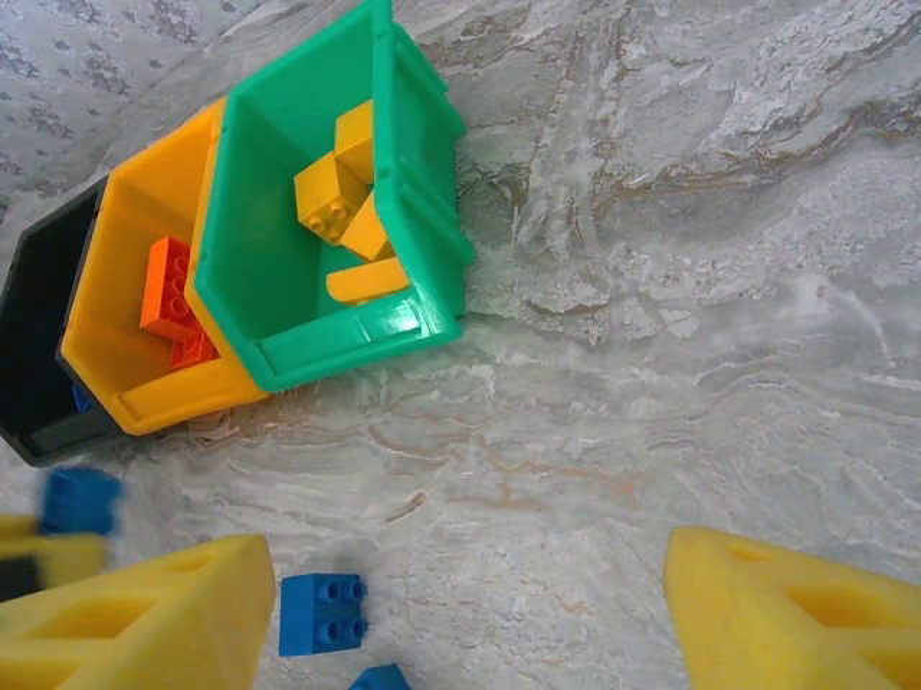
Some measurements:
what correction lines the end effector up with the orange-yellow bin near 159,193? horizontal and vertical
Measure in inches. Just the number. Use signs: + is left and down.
[8.4, -0.1]

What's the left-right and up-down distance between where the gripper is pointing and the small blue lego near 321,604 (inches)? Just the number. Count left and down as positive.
[2.4, 5.2]

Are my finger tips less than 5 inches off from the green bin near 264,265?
no

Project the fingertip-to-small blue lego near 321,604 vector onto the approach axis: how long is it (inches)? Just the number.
4.0

